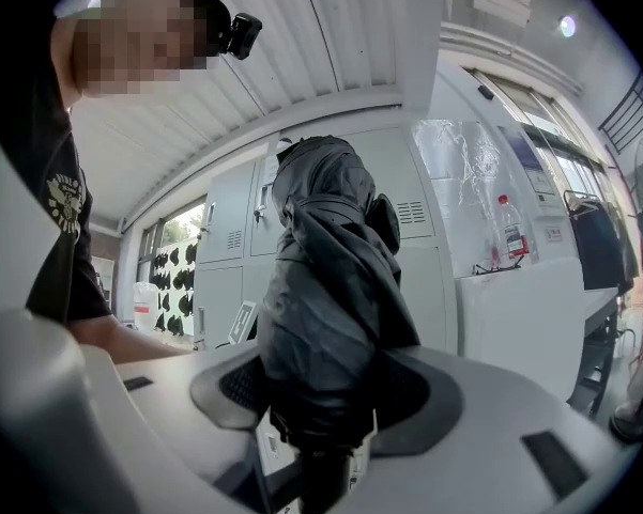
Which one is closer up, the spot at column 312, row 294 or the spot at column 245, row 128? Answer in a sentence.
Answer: Pretty sure it's the spot at column 312, row 294.
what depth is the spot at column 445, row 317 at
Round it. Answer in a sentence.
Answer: It's roughly 32 centimetres from the lens.
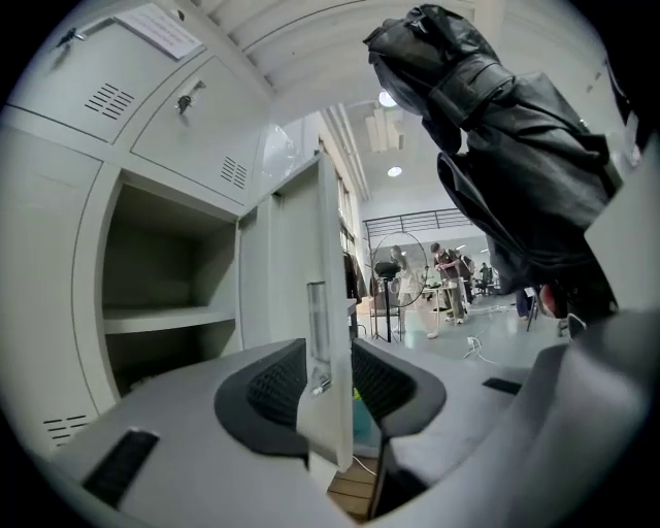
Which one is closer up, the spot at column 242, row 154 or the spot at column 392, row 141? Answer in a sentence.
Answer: Pretty sure it's the spot at column 242, row 154.
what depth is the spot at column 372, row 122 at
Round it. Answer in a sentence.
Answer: It's roughly 350 centimetres from the lens.
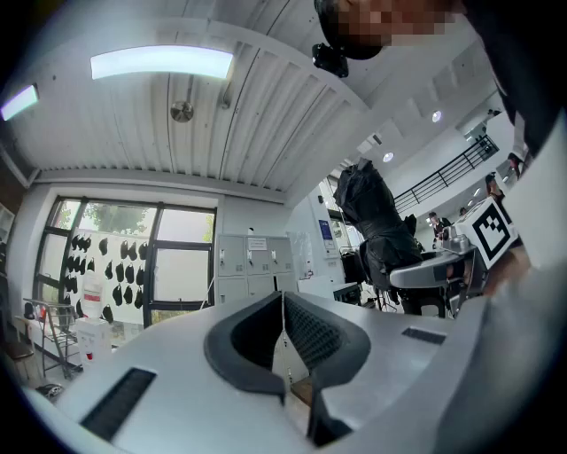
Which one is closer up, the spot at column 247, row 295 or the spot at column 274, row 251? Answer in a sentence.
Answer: Pretty sure it's the spot at column 247, row 295.
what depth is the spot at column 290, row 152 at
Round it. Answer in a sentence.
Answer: It's roughly 178 centimetres from the lens.
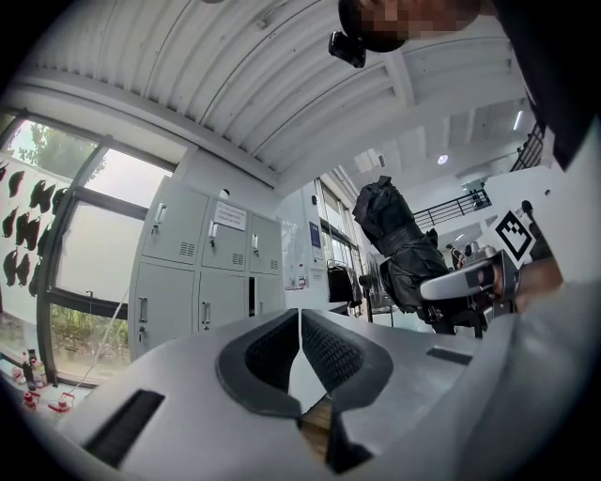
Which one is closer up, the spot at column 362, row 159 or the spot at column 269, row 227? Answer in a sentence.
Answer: Pretty sure it's the spot at column 269, row 227.
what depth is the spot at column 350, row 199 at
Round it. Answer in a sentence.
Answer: It's roughly 628 centimetres from the lens.
